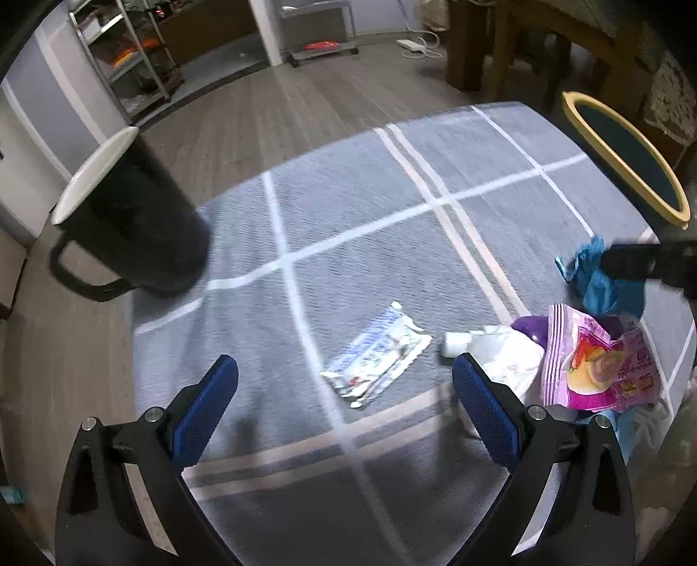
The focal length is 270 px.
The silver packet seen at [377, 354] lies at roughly 14 cm from the camera.
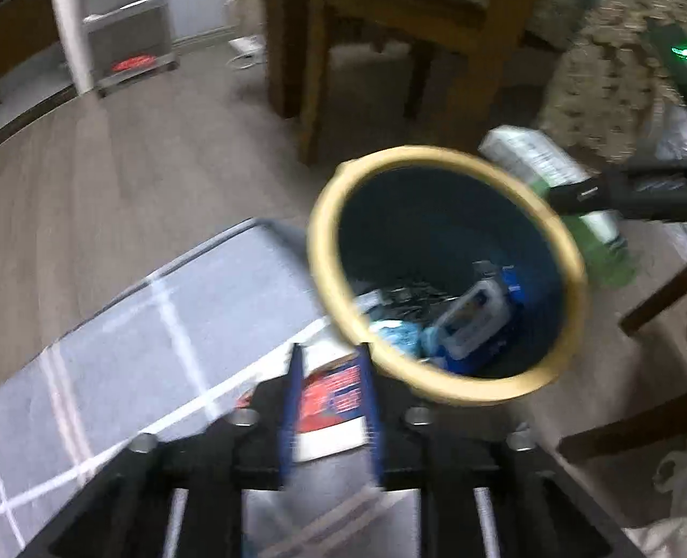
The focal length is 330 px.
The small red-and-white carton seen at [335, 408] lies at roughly 21 cm from the camera.
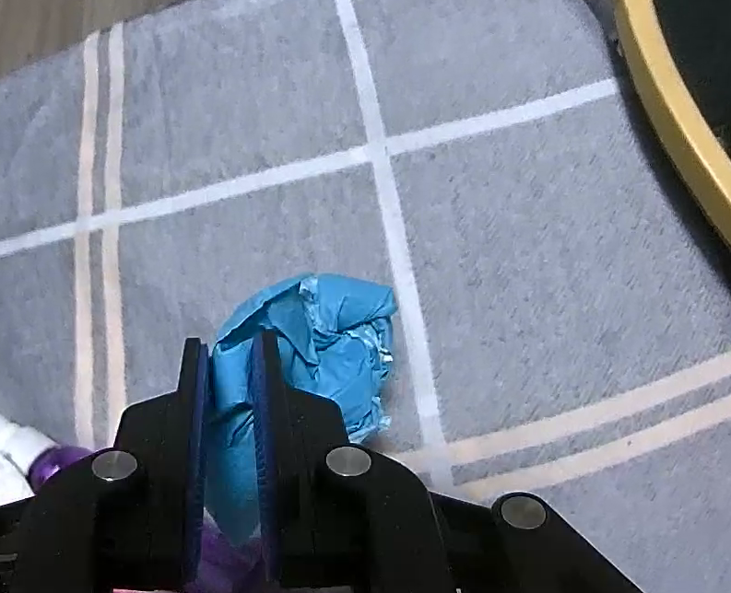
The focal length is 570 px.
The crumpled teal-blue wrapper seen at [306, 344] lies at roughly 15 cm from the camera.
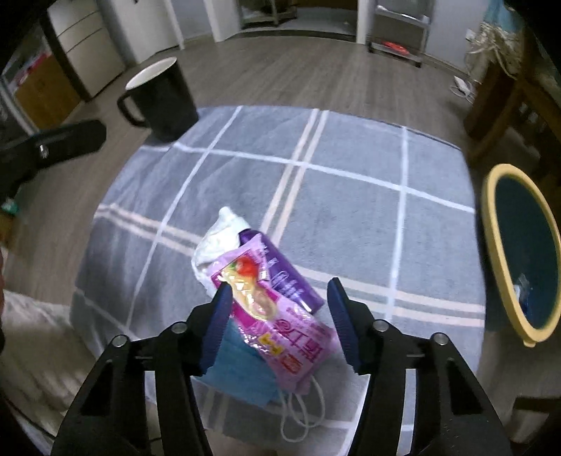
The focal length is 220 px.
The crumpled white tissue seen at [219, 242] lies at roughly 17 cm from the camera.
